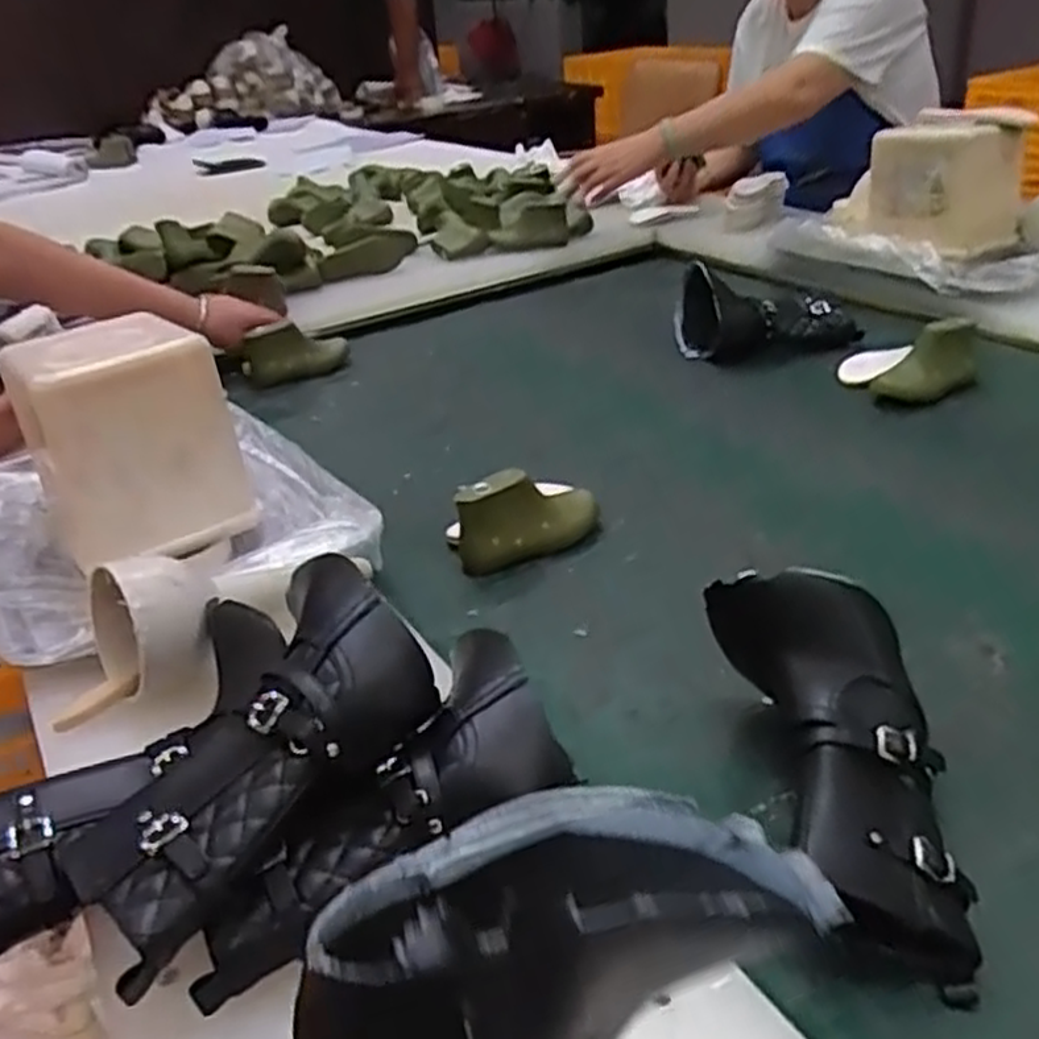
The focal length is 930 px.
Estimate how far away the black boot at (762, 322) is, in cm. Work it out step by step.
Edges: (681, 286), (861, 338)
True size ~ 24.2 cm
Size in pixels = sqrt((861 - 681)**2 + (338 - 286)**2) = 187 px
Depth = focal length * true size / size in pixels = 930 * 24.2 / 187 = 120.4 cm
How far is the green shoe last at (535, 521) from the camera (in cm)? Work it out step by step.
Edges: (457, 545), (596, 501)
True size ~ 12.7 cm
Size in pixels = sqrt((596 - 457)**2 + (545 - 501)**2) = 146 px
Depth = focal length * true size / size in pixels = 930 * 12.7 / 146 = 80.9 cm
